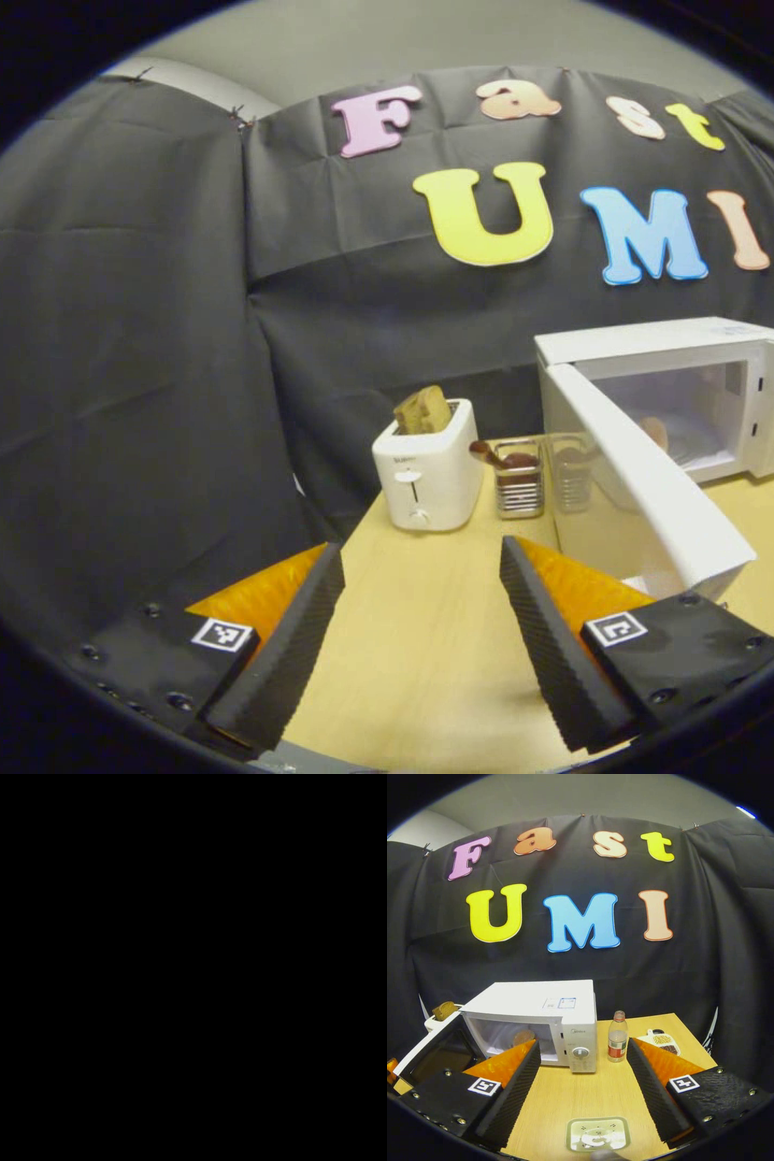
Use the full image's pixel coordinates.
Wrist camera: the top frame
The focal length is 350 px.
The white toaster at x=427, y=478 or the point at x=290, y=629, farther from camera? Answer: the white toaster at x=427, y=478
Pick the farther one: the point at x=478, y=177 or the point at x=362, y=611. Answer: the point at x=478, y=177
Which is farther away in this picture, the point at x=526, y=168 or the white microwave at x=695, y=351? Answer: the point at x=526, y=168
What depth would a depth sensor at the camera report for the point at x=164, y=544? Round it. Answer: around 52 centimetres
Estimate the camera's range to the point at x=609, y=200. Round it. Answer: around 64 centimetres
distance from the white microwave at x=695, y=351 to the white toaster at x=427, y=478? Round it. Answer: around 42 centimetres
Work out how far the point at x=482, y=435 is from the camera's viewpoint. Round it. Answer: around 80 centimetres
